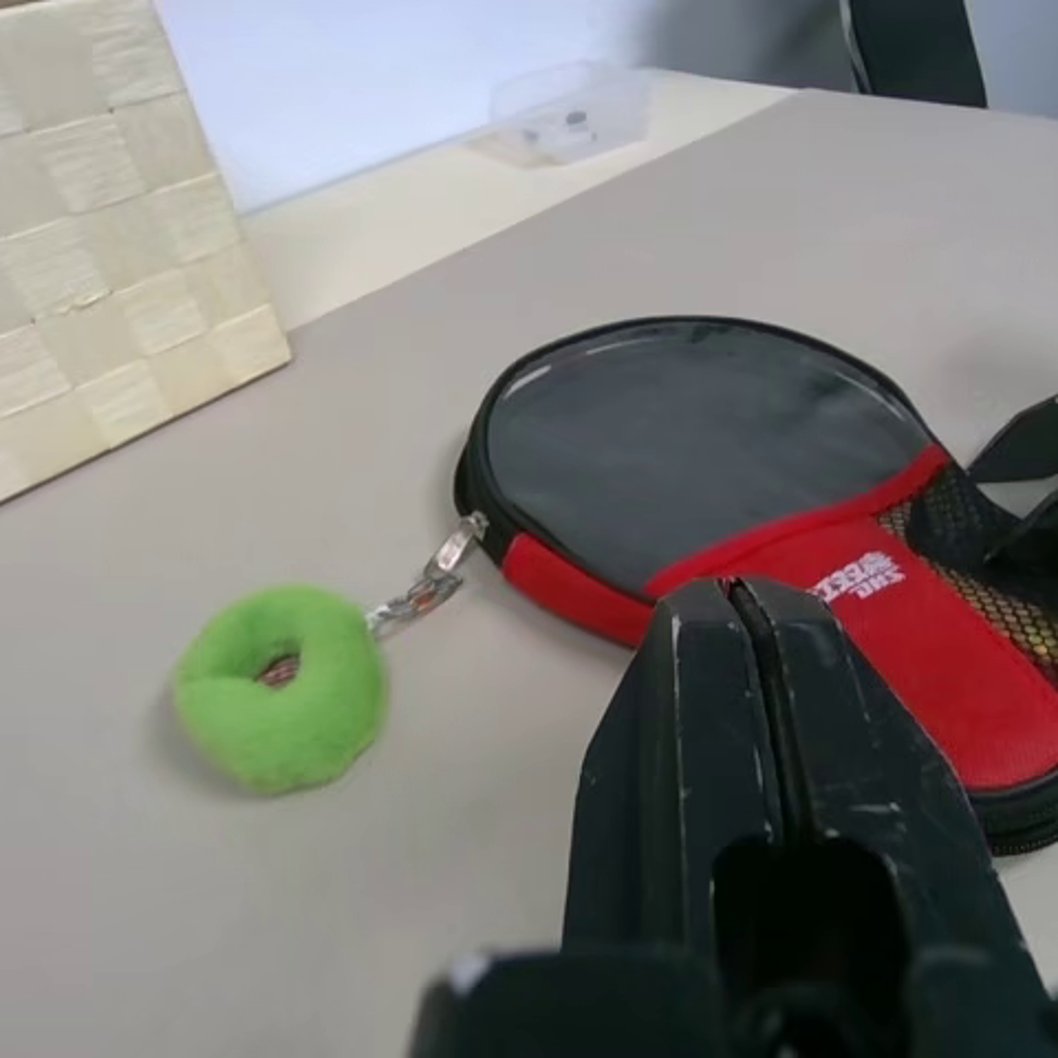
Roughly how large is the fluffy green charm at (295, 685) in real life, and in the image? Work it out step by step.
Physical size ≈ 5.6 cm
Opposite edges: (191, 734), (376, 648)
Size in the image = √((376 - 191)² + (734 - 648)²) = 204 px
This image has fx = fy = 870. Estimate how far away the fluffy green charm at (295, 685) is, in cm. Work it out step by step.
Distance from the camera = focal length × physical size / size in the image = 870 × 5.6 / 204 = 23.9 cm
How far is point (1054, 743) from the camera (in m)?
0.21
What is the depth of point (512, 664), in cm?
27.9
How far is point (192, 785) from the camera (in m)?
0.25
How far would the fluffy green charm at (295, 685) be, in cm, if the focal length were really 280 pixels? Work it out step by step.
Distance from the camera = focal length × physical size / size in the image = 280 × 5.6 / 204 = 7.7 cm
